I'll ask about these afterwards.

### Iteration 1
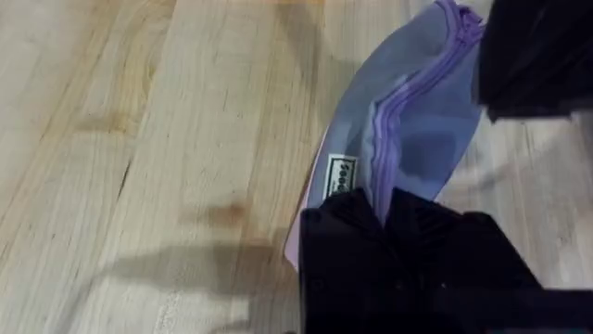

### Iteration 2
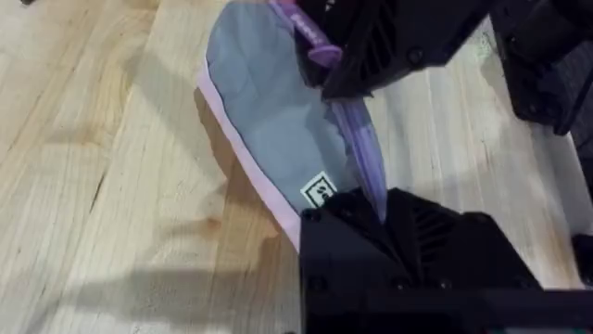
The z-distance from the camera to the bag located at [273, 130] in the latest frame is 0.218 m.
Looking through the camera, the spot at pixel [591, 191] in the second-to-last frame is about 0.299 m away.
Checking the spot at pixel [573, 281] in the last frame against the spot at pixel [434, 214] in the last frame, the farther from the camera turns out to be the spot at pixel [573, 281] in the last frame.
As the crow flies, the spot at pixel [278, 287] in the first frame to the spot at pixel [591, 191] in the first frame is 0.289 m.
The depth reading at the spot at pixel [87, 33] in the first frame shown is 0.287 m.
